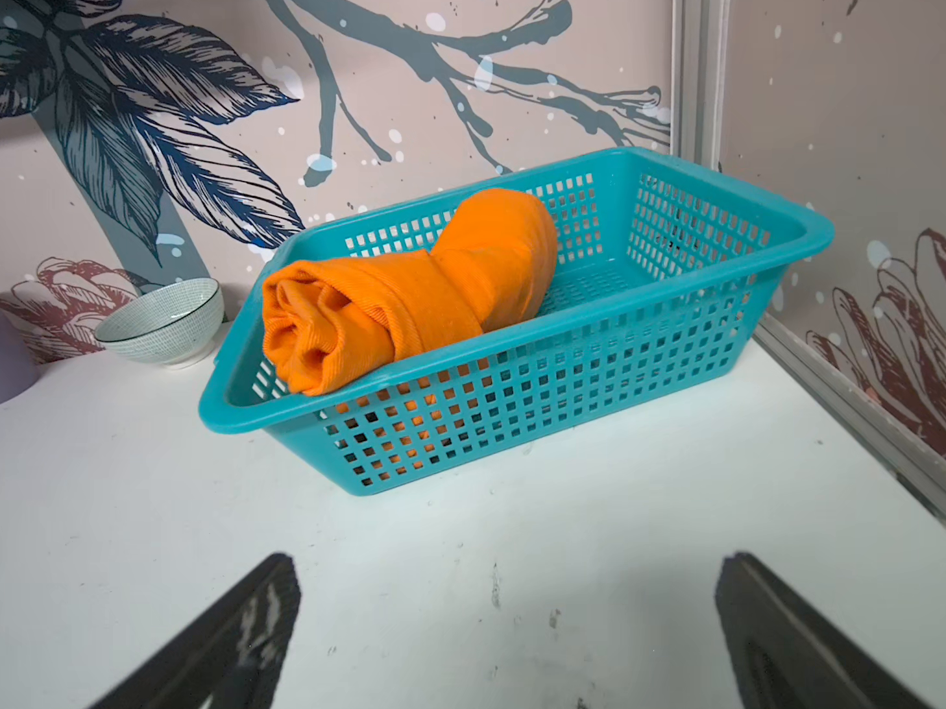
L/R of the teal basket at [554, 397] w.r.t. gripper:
right
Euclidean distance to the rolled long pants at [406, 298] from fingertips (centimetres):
15.2
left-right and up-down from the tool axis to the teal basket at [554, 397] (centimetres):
right 3.0, then down 7.3
